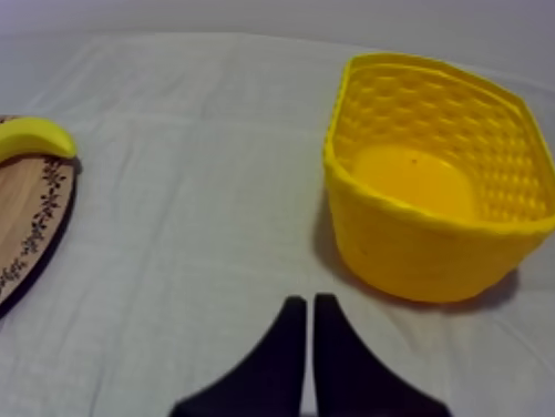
Prompt: How far is the spot at pixel [522, 296] from me, looking through this camera, in m? Use a full sentence.
Response: The range from the camera to the spot at pixel [522, 296] is 0.324 m.

Prompt: How much distance separates the camera from the spot at pixel [365, 31], in m? Use a full sentence.
Response: By my estimate, the spot at pixel [365, 31] is 0.612 m from the camera.

Prompt: please estimate depth for the spot at pixel [291, 77]
(in m) Use a full sentence.
Response: Relative to the camera, the spot at pixel [291, 77] sits at a depth of 0.536 m.

